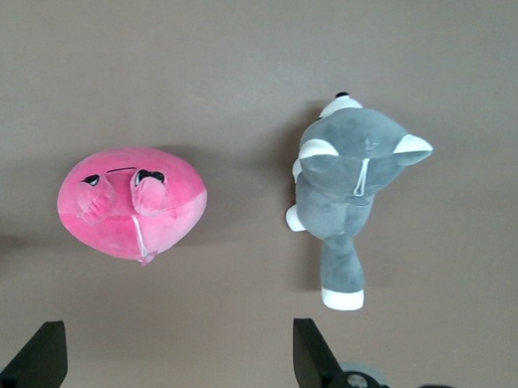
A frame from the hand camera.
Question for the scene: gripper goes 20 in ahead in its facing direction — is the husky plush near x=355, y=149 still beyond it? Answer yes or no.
no
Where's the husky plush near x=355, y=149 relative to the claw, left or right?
right
